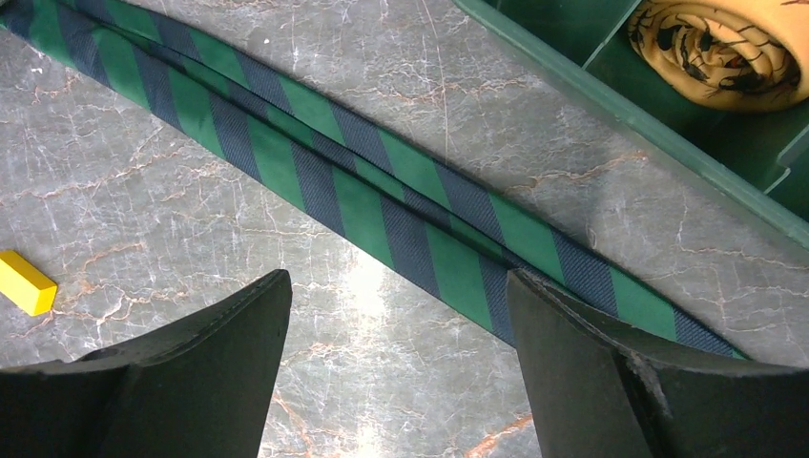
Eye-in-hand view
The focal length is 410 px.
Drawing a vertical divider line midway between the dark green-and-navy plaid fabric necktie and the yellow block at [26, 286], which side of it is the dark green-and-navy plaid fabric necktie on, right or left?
right
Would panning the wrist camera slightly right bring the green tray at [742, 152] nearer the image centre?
yes
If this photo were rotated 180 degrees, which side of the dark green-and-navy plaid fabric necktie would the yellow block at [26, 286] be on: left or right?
right
